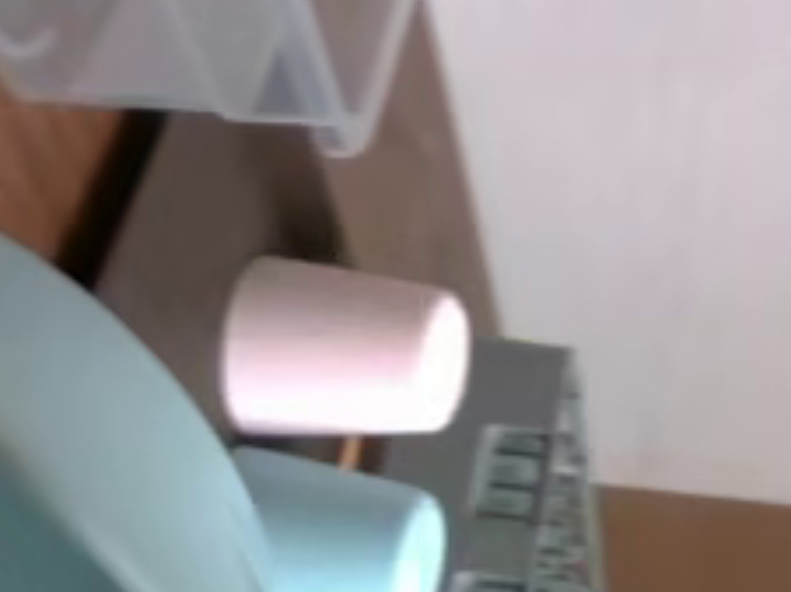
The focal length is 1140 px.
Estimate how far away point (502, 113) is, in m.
0.750
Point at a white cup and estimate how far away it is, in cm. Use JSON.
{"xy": [344, 338], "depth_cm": 44.2}
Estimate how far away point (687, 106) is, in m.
0.709
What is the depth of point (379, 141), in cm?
62.2
